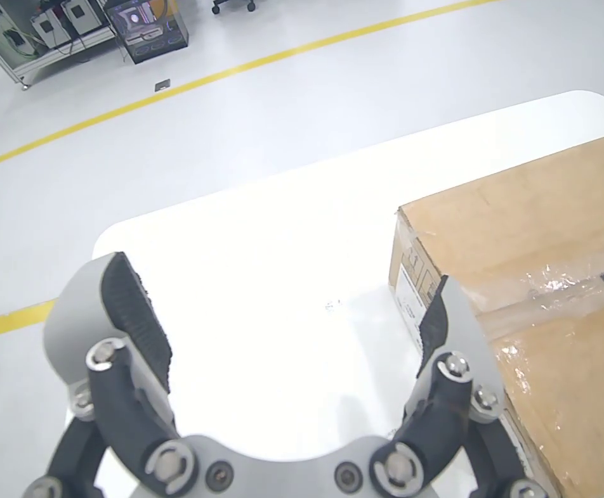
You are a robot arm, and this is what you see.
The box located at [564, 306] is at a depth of 216 millimetres.
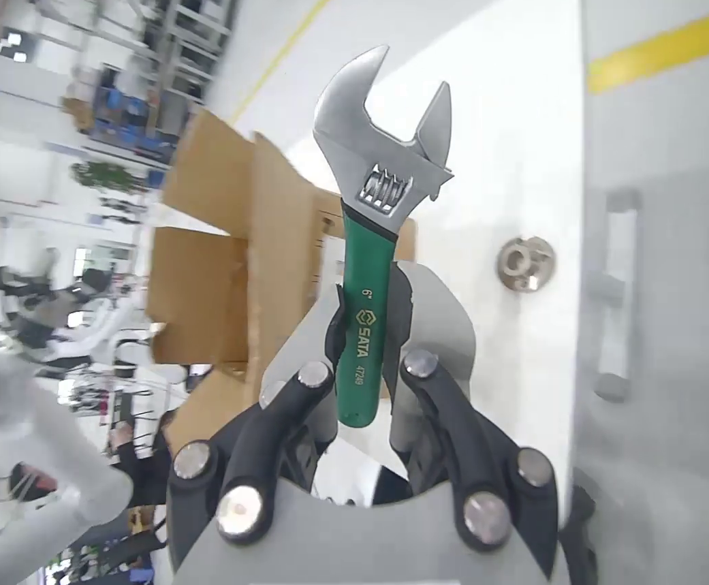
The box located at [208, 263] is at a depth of 574 millimetres.
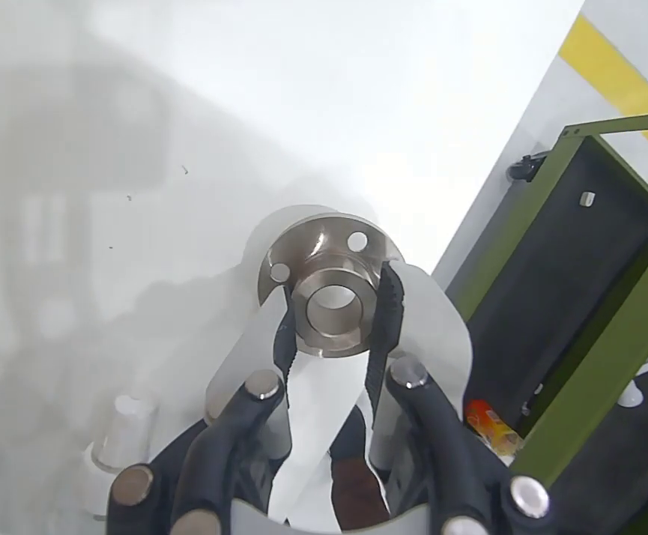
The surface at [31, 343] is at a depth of 142 millimetres.
